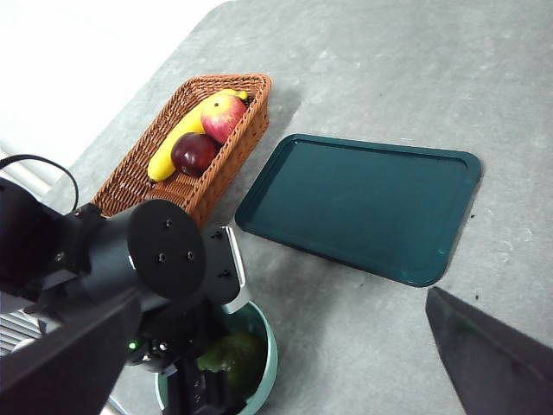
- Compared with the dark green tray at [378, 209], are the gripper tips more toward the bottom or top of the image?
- The gripper tips are nearer the bottom of the image than the dark green tray at [378, 209].
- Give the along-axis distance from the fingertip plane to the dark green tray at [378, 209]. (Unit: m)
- 0.296 m.
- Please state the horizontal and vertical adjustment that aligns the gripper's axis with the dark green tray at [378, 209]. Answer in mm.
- The alignment correction needed for the dark green tray at [378, 209] in the gripper frame is 105 mm right and 87 mm down.
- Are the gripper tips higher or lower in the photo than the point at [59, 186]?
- In the photo, the gripper tips appear lower than the point at [59, 186].
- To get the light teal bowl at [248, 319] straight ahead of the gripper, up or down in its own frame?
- For pointing at the light teal bowl at [248, 319], the required vertical shift in the gripper's own frame is down.
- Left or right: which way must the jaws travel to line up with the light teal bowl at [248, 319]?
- Left, judging by the image.
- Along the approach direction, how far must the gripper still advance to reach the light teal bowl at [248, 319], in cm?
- About 20.8 cm.
